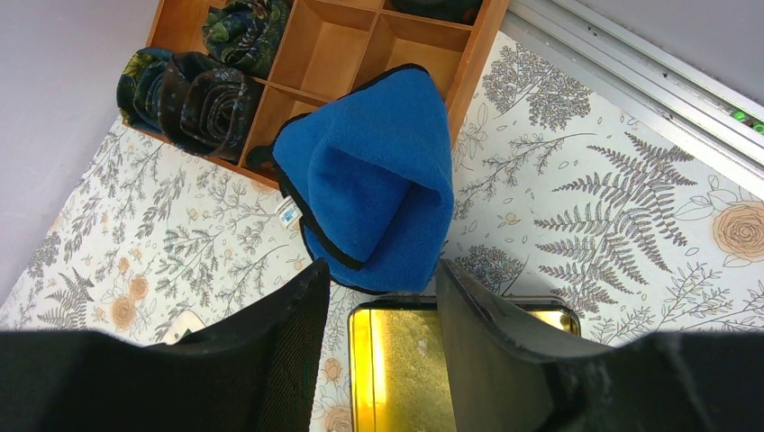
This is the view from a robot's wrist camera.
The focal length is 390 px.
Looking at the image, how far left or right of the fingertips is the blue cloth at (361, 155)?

15 millimeters left

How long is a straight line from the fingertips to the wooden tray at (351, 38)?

305 millimeters

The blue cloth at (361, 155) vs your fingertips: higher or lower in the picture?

higher

